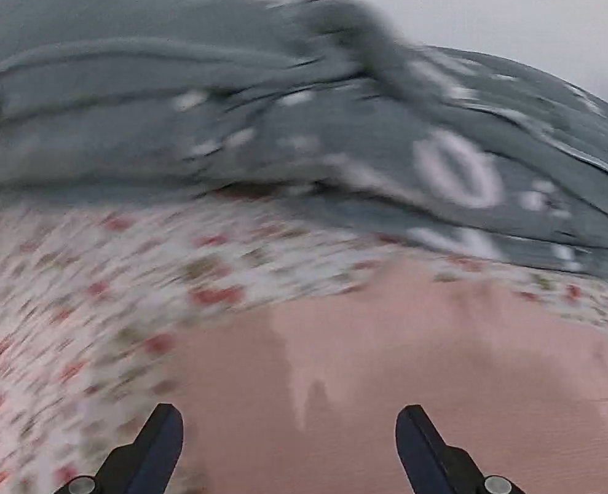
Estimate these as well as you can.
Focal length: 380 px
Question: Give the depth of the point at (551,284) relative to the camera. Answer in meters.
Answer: 0.341 m.

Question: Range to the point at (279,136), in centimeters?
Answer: 32.9 cm.

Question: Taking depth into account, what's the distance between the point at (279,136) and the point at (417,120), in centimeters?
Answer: 13.1 cm.

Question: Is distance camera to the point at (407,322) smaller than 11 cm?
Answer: No.

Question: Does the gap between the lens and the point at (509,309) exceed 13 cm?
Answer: Yes.

